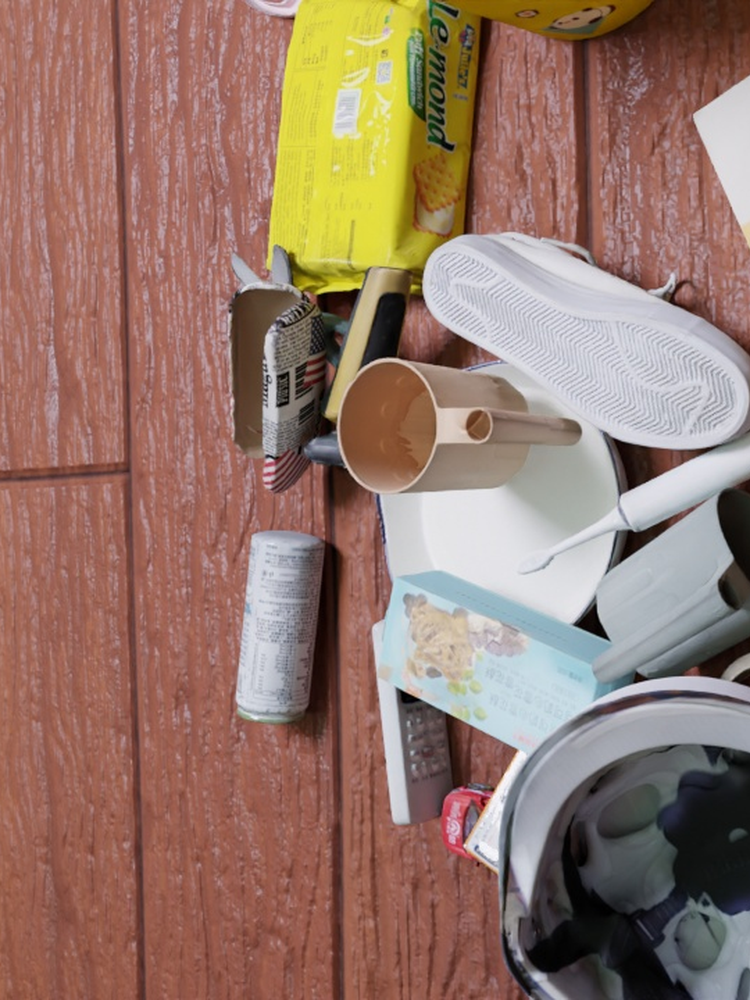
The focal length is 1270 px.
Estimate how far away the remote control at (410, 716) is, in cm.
92.9
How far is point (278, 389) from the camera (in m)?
0.902
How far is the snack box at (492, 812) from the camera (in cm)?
83.9
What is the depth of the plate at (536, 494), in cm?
88.6
